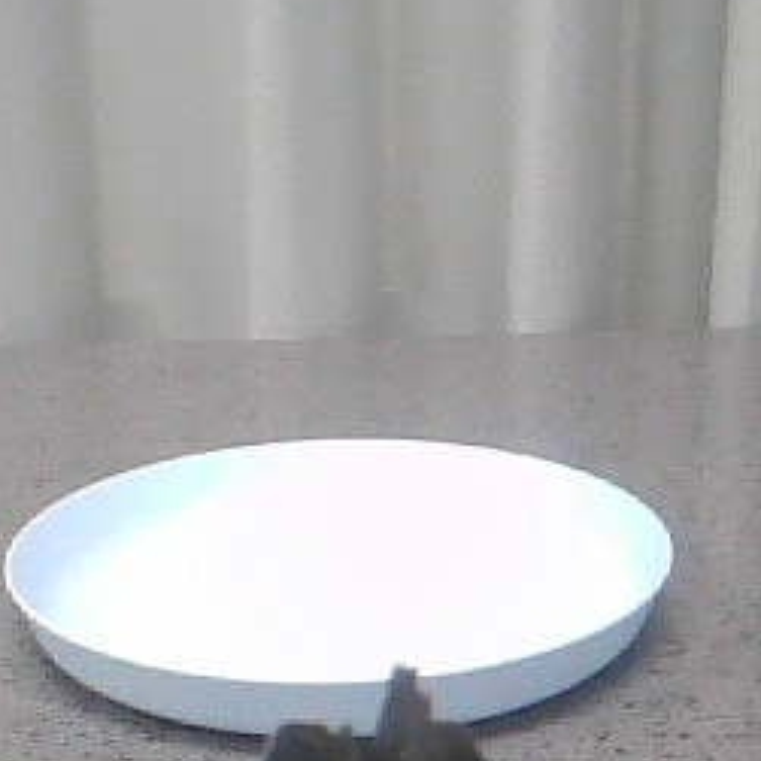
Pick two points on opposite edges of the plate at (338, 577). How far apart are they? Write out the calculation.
Actual size ≈ 17.3 cm
Opposite edges: (11, 595), (668, 577)
Size in the image = √((668 − 11)² + (595 − 577)²) = 657 px
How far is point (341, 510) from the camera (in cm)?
48.9
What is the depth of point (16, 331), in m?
0.736
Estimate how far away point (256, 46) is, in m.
0.697
